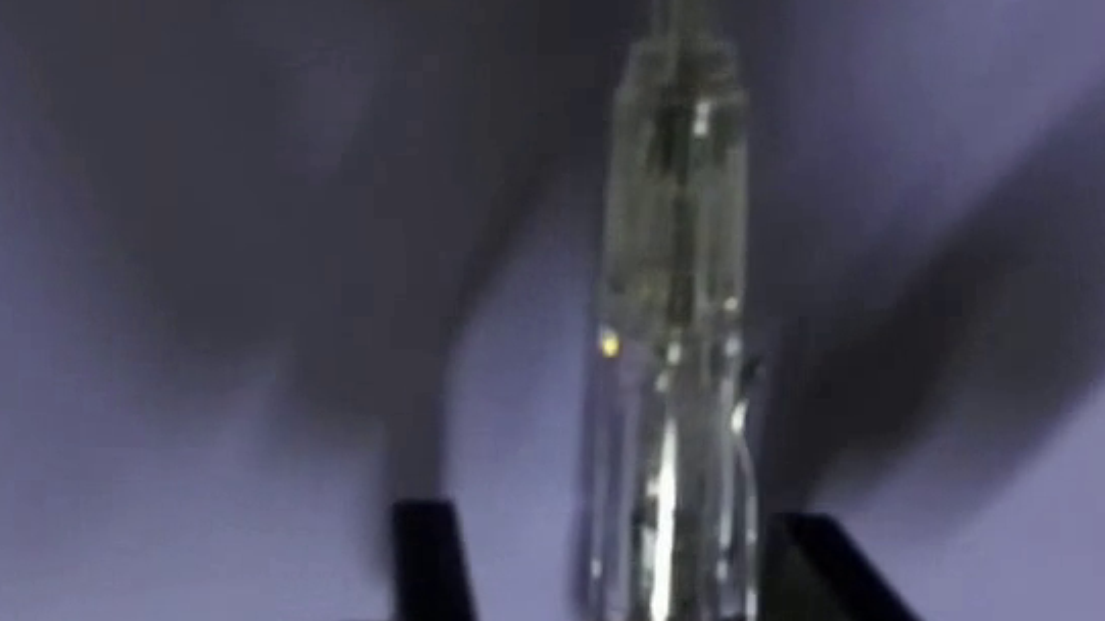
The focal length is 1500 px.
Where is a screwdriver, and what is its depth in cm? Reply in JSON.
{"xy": [673, 489], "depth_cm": 17.1}
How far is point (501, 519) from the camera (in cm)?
18.1
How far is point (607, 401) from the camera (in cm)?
17.1
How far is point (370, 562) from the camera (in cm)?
18.4
